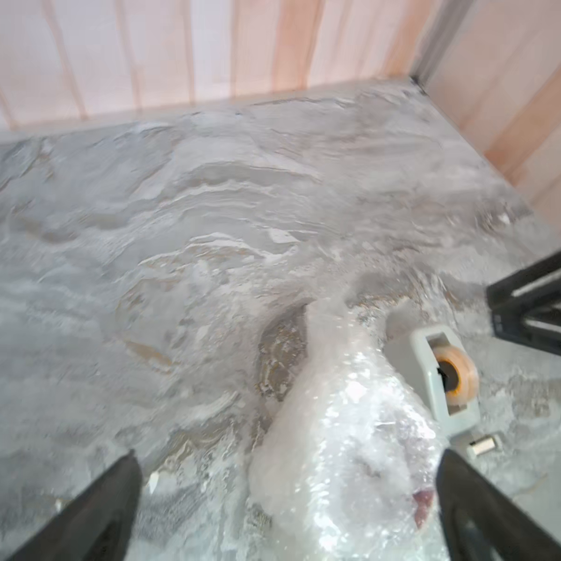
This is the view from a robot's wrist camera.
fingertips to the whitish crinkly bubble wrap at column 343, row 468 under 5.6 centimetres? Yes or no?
No.
